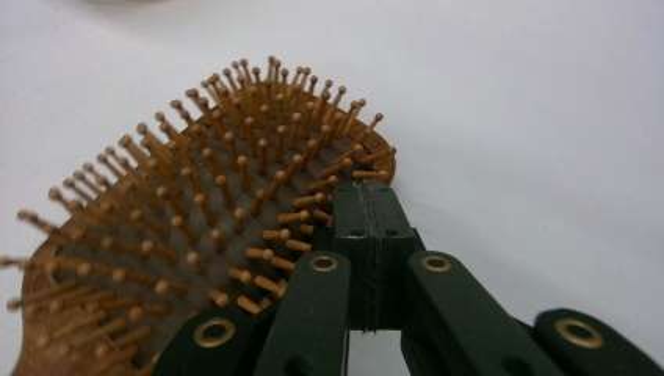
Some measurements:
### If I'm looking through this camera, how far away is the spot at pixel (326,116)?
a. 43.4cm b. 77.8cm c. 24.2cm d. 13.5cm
d

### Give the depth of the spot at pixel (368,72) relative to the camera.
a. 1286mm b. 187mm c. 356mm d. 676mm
b

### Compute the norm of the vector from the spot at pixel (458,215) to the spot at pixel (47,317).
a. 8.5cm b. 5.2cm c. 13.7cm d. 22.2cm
c

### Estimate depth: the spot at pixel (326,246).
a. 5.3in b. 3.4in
b

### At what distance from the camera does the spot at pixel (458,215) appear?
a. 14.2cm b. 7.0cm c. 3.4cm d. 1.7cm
a

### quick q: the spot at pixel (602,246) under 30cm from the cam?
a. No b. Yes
b

